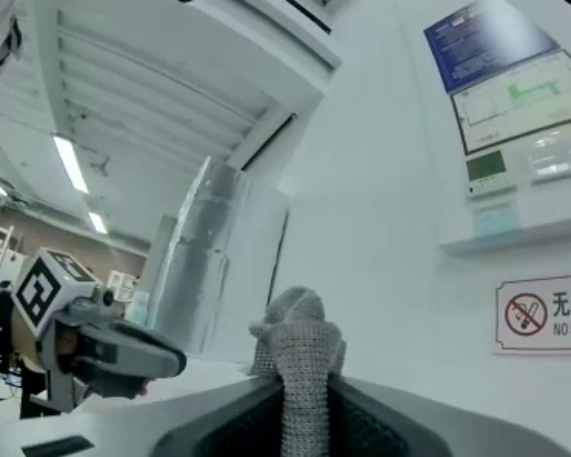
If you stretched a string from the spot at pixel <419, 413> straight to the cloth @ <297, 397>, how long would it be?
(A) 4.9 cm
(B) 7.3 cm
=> A
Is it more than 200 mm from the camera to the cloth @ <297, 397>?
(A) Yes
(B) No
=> B
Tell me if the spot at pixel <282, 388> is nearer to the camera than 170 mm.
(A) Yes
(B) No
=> A
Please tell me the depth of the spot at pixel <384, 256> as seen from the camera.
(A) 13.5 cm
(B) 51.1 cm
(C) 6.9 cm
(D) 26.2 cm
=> B
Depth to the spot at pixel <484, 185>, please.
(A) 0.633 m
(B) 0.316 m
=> B
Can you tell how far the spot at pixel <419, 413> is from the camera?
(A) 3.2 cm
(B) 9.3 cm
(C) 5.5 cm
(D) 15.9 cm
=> C
